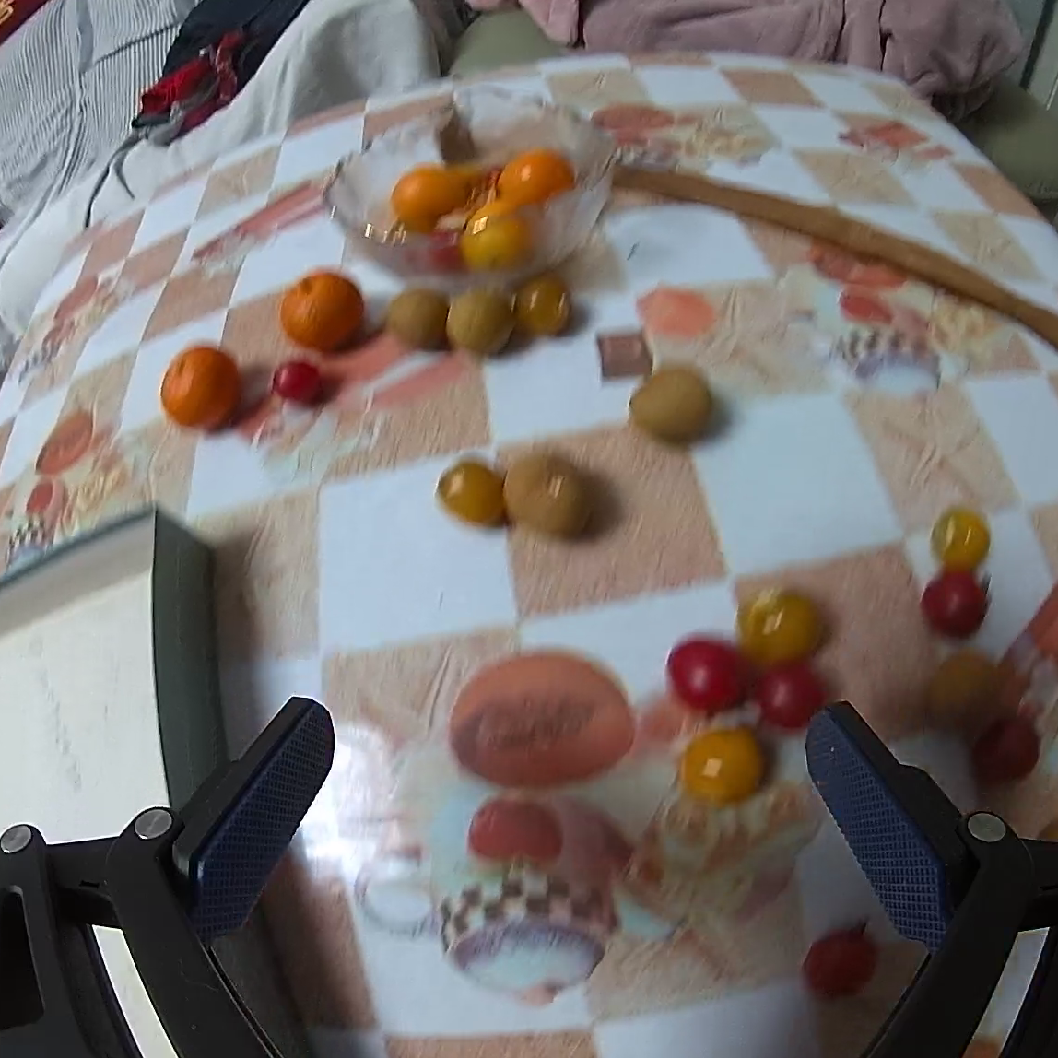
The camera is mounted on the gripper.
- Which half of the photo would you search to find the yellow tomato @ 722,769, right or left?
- right
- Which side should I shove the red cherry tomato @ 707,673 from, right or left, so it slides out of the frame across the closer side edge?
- left
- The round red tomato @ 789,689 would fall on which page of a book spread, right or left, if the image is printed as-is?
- right
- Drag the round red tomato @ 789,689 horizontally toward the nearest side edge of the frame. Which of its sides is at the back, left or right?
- left
